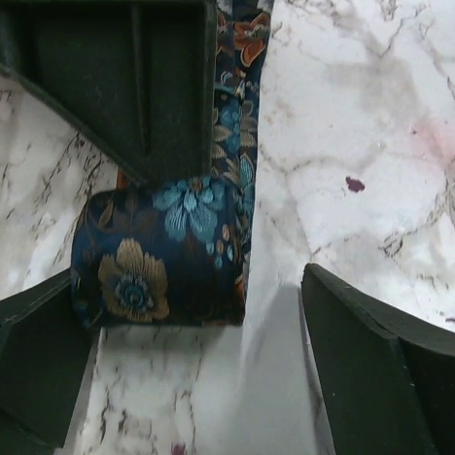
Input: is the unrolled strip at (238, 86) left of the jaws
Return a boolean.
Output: False
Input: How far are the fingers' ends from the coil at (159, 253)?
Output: About 4.6 cm straight-line.
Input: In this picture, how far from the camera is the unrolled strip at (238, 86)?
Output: 17.6 cm from the camera.
